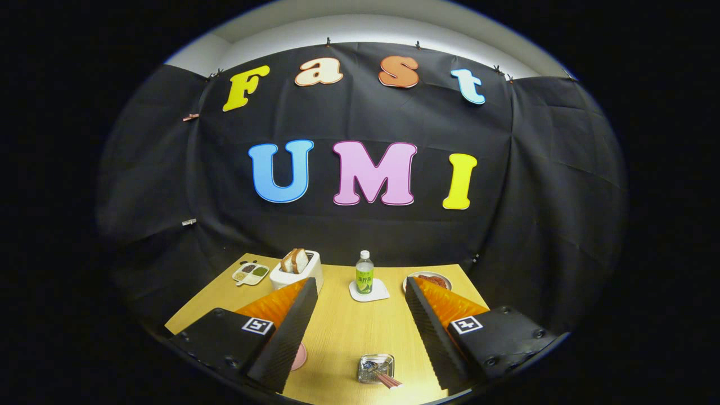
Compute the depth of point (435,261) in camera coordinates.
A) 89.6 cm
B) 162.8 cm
A
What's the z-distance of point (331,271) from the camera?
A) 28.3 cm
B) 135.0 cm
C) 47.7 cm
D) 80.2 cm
D
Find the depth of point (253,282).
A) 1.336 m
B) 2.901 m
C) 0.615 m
C
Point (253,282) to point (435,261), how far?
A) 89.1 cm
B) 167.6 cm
A
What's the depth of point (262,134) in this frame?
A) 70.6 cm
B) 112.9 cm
A
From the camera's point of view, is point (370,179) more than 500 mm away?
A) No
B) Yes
B
